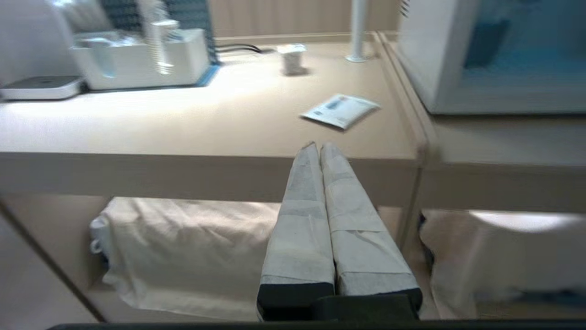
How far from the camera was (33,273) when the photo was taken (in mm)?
773

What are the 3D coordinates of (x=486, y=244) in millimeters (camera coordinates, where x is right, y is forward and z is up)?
(443, 671, -172)

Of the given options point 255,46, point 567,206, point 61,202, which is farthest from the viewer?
point 255,46

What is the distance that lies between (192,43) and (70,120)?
318mm

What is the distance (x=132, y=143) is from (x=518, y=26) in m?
0.80

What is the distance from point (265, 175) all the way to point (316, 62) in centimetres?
48.1

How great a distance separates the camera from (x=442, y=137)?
47.5 cm

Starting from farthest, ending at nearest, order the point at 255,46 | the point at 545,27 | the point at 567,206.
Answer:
the point at 255,46
the point at 545,27
the point at 567,206

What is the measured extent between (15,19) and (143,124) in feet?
1.58

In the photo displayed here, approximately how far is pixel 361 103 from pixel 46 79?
81.4cm

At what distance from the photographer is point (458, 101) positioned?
0.49 metres

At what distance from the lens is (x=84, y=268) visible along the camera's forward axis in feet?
2.77

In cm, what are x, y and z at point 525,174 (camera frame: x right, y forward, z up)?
(33.5, 42.2, -0.8)

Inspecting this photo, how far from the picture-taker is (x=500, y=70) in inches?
21.19

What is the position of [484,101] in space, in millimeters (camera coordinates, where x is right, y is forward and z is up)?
(318, 488, 112)

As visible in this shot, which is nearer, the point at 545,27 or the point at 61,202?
the point at 545,27

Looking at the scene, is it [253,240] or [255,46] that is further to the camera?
[255,46]

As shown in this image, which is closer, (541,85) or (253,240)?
(541,85)

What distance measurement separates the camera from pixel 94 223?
83.3 cm

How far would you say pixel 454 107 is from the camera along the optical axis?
498 mm

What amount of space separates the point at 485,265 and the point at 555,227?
0.16 metres

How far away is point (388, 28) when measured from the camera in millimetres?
975

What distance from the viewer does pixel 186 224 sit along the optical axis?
2.657 ft
